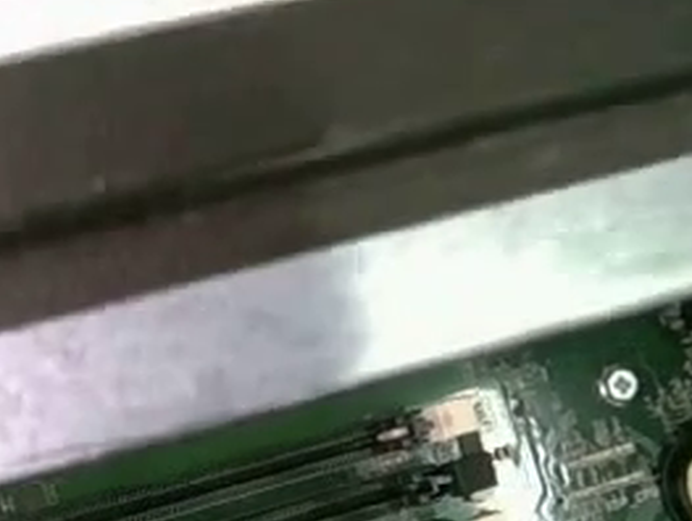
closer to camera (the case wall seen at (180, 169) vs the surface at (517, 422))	case wall seen at (180, 169)
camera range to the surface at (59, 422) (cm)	4.4
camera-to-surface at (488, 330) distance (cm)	5.0
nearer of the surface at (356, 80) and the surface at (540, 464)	surface at (356, 80)
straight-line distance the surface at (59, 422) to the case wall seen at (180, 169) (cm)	1.2
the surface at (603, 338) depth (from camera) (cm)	21.4
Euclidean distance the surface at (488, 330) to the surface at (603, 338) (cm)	17.1
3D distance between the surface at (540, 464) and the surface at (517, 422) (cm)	0.9
